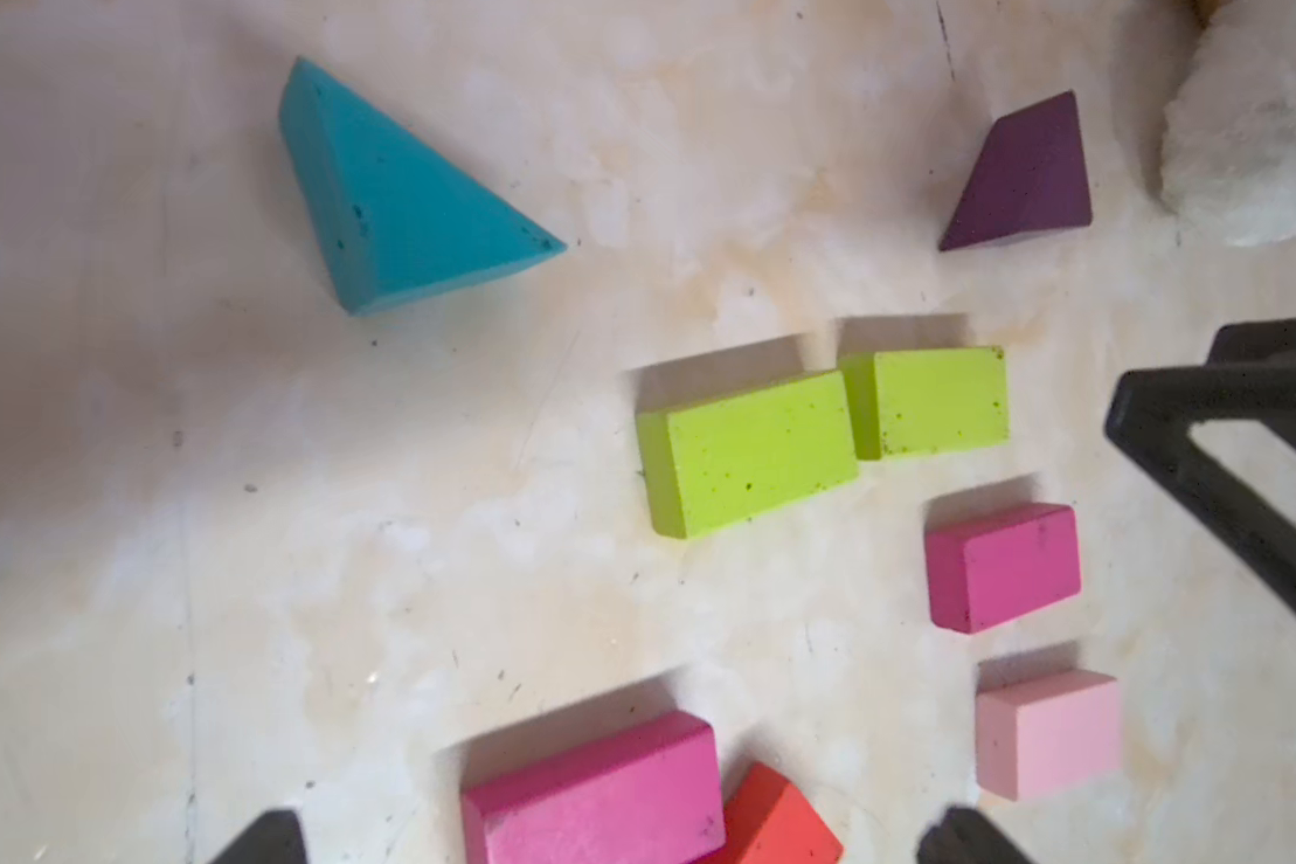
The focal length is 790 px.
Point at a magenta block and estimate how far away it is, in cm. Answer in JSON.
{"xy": [597, 818], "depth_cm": 17.6}
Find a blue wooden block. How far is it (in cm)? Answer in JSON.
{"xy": [418, 234], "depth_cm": 14.4}
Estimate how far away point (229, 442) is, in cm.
15.5
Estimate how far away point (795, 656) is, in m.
0.23
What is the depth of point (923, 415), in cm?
23.3
